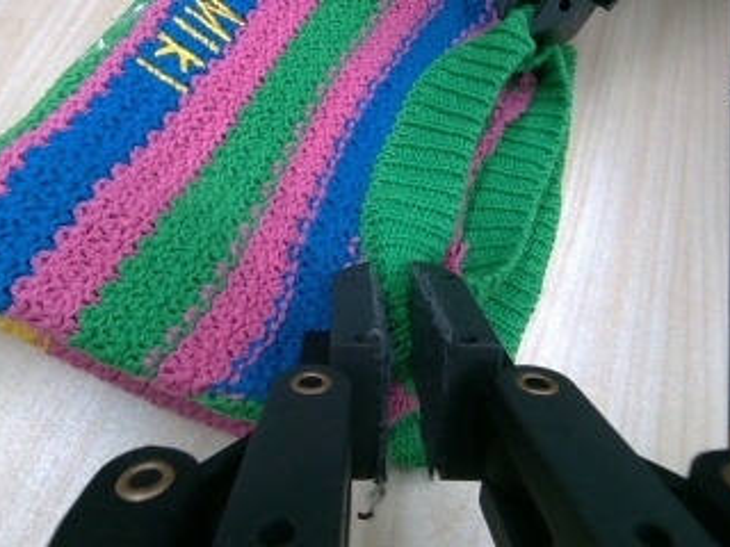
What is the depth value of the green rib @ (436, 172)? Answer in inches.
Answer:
4.9
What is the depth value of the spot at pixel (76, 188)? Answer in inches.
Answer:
3.5
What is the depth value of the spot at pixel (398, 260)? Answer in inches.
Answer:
4.3
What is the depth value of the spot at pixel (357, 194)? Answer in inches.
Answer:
4.8
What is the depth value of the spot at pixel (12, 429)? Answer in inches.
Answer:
4.2
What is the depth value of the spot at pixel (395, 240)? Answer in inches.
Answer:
4.4
